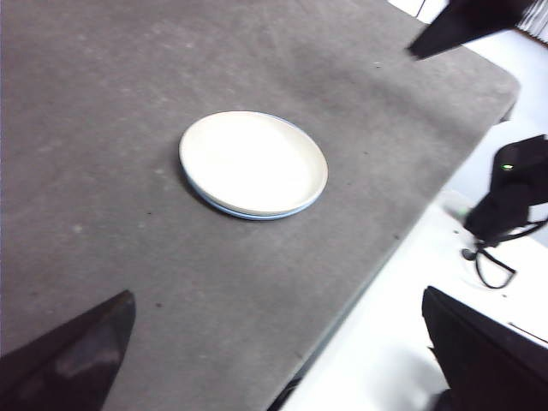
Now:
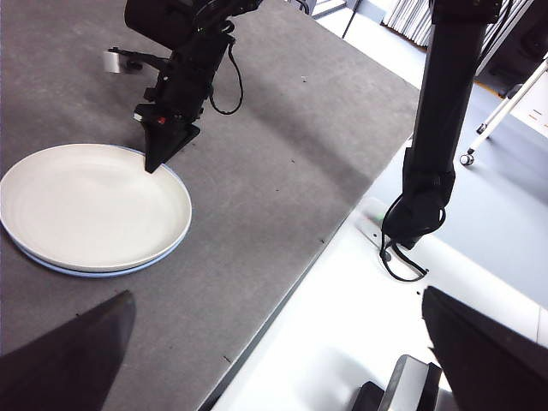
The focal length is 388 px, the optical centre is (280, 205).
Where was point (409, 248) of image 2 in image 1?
[494, 246]
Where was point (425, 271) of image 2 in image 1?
[514, 271]
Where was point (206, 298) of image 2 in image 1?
[278, 293]
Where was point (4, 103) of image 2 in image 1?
[93, 103]
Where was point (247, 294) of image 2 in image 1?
[318, 291]
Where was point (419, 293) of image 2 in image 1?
[507, 296]
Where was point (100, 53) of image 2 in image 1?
[177, 51]
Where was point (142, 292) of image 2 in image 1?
[217, 284]
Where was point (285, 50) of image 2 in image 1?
[357, 36]
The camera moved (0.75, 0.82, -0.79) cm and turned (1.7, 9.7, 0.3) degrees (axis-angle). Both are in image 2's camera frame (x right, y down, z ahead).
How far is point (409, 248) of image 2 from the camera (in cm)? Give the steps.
Same point in image 1: (494, 246)
Lens distortion: small
Corrected for the turn = (494, 246) rotated by (-1.7, -9.7, -0.3) degrees = (416, 253)
Disparity in x = 416 − 409 = 7 px, too small to triangulate
Depth by eye ≈ 60.7 cm
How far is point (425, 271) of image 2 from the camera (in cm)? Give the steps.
Same point in image 1: (514, 271)
Lens distortion: small
Corrected for the turn = (514, 271) rotated by (-1.7, -9.7, -0.3) degrees = (433, 276)
Disparity in x = 433 − 425 = 8 px, too small to triangulate
Depth by eye ≈ 59.3 cm
